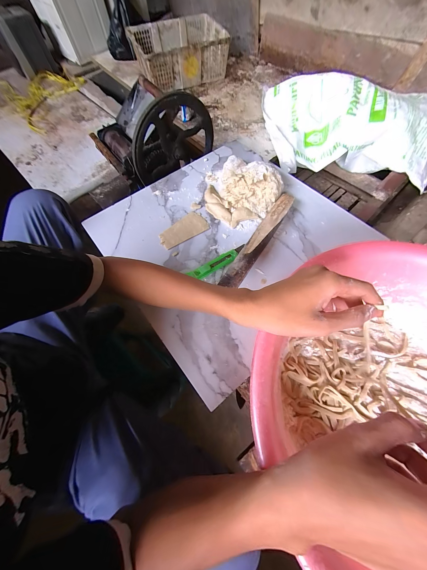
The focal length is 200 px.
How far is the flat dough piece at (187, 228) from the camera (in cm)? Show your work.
Opposite edges: (160, 243), (204, 218)
Actual size ≈ 11.2 cm
Size in the image = √((204 − 160)² + (243 − 218)²) = 51 px
Distance = focal length × actual size / size in the image = 200 × 11.2 / 51 = 43.9 cm
